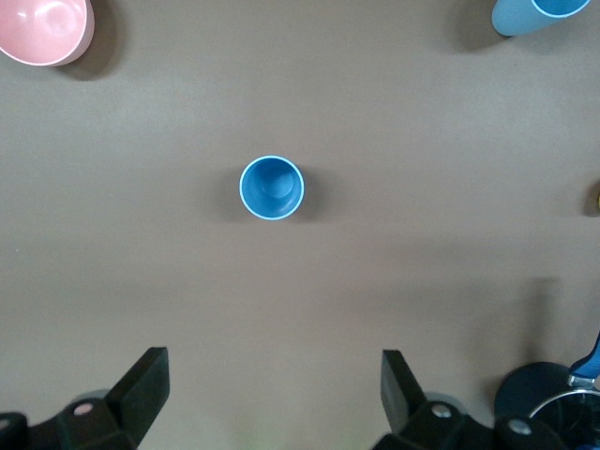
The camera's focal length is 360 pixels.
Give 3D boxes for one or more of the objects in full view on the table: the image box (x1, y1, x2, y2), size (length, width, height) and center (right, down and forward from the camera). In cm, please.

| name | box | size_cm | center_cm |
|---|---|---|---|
| blue cup | [239, 156, 305, 220] | [8.2, 8.1, 8.2] | [-3.6, -5.4, 50.6] |

